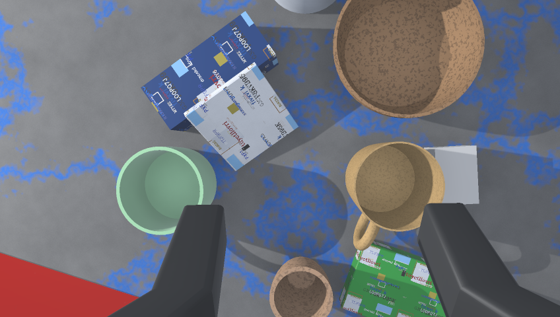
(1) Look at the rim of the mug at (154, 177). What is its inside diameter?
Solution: 2.9 in
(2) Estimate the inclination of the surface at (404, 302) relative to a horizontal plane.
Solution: 0°
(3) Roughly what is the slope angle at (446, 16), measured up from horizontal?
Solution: 67°
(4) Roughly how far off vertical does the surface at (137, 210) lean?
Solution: 1°
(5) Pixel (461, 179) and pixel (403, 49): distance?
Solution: 5.6 in
